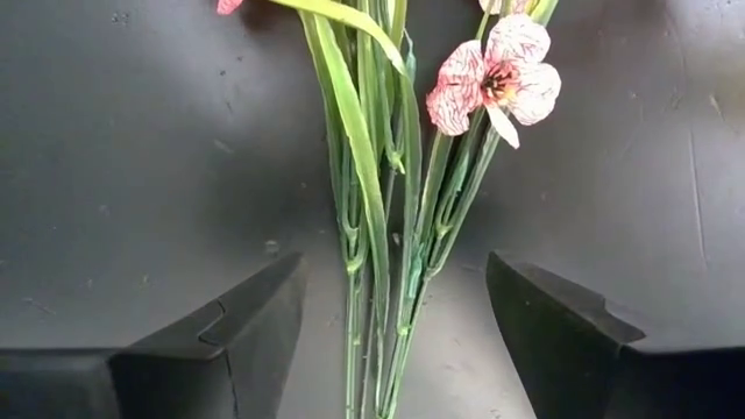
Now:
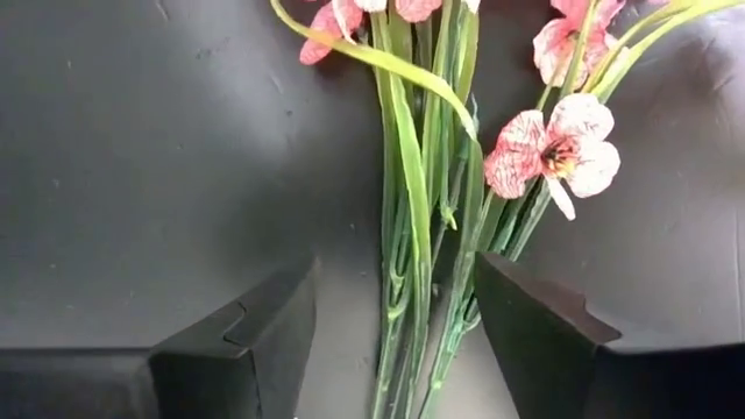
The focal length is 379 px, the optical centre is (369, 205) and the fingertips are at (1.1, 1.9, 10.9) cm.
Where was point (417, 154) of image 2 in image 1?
[355, 100]
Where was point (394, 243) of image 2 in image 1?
[343, 194]
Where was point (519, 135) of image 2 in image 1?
[458, 68]
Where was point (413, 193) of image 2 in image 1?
[357, 142]
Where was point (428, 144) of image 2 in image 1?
[365, 89]
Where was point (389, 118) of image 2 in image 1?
[320, 64]
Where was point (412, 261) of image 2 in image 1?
[364, 212]
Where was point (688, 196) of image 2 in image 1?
[642, 116]
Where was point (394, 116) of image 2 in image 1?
[324, 62]
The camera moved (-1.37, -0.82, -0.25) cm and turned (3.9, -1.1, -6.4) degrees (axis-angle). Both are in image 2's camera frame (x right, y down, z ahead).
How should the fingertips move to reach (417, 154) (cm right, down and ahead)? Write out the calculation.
In image 1: (355, 100)
Lens distortion: small
With the camera's turn undone = (355, 100) rotated by (-3.9, 1.1, 6.4) degrees = (373, 127)
Parallax in x = 373 - 417 = -44 px
Pixels from centre = 373 - 369 = 4 px
Depth = (focal length · move right - pixels from centre · move ahead) / parallax = (379 · (-1.37) - 4 · (-0.25)) / (-44) = (-519.23 - (-1)) / (-44) = -518.23 / (-44) = 11.8 cm
Right of the camera = (x - centre x) · depth / focal length = (417 - 369) · 11.8 / 379 = 1.5 cm
Down from the camera = (y - centre y) · depth / focal length = (154 - 205) · 11.8 / 379 = -1.6 cm
Offset = (right, down, depth) - fingertips = (1.5, -1.6, 11.8) - (1.1, 1.9, 10.9) = (0.4, -3.5, 0.9) cm
Between the fingers? no
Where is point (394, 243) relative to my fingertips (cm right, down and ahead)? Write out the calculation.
In image 1: (343, 194)
Lens distortion: small
With the camera's turn undone = (343, 194) rotated by (-3.9, 1.1, 6.4) degrees = (350, 217)
Parallax in x = 350 - 394 = -44 px
Pixels from centre = 350 - 369 = -19 px
Depth = (focal length · move right - pixels from centre · move ahead) / parallax = (379 · (-1.37) - (-19) · (-0.25)) / (-44) = (-519.23 - 4.75) / (-44) = -523.98 / (-44) = 11.9 cm
Right of the camera = (x - centre x) · depth / focal length = (394 - 369) · 11.9 / 379 = 0.8 cm
Down from the camera = (y - centre y) · depth / focal length = (243 - 205) · 11.9 / 379 = 1.2 cm
Offset = (right, down, depth) - fingertips = (0.8, 1.2, 11.9) - (1.1, 1.9, 10.9) = (-0.3, -0.7, 1.0) cm
Between the fingers? maybe
